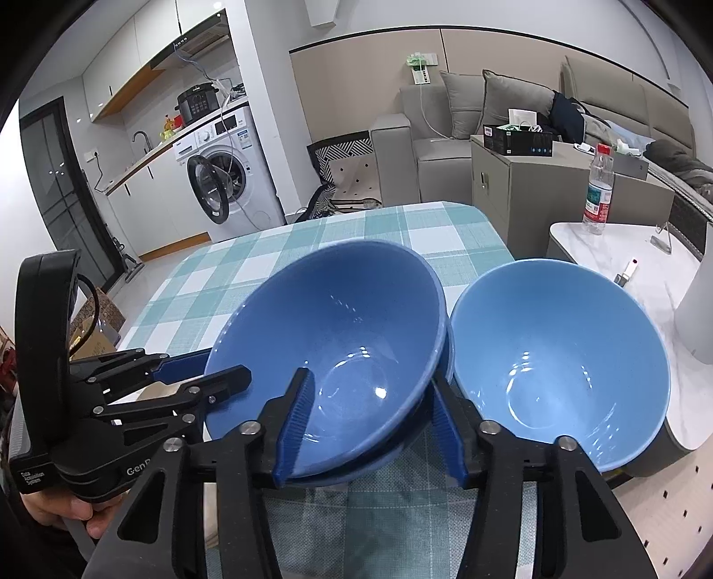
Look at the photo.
What's the distance between pixel (526, 269) and the dark blue bowl near (338, 338)? (in m) Return JSON.
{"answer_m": 0.166}
Of the dark blue bowl near (338, 338) and pixel (418, 504), which sits deeper in the scene? Return JSON.
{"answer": "dark blue bowl near (338, 338)"}
Is pixel (526, 269) nearer the camera than pixel (413, 437), or is it the reverse? Return JSON.
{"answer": "pixel (413, 437)"}
how much further back is pixel (216, 207) compared to pixel (413, 462)
(in m) Return JSON.
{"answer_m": 1.254}
Say the depth of pixel (402, 384). (in m) Return JSON.
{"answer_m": 0.184}
